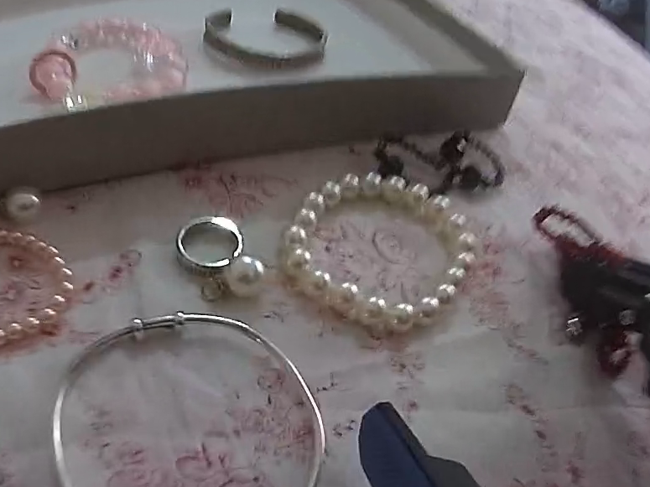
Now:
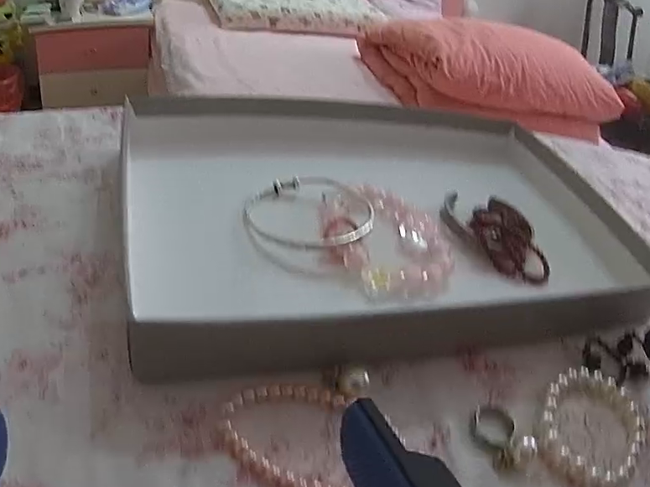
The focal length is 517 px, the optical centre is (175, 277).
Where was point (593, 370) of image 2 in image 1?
[389, 175]
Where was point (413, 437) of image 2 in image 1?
[90, 268]
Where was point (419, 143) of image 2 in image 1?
out of view
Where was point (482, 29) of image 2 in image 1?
out of view
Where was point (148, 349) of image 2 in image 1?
out of view
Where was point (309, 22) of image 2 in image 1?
out of view
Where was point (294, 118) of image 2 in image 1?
out of view
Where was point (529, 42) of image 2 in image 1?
out of view
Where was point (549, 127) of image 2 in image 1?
out of view
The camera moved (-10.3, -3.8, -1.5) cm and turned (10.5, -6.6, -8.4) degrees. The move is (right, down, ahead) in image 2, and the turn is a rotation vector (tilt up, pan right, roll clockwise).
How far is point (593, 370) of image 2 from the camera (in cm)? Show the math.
Same point in image 1: (389, 175)
Lens distortion: too large to triangulate
Depth ≈ 19.4 cm
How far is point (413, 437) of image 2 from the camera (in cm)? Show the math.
Same point in image 1: (90, 268)
Lens distortion: too large to triangulate
Depth ≈ 18.1 cm
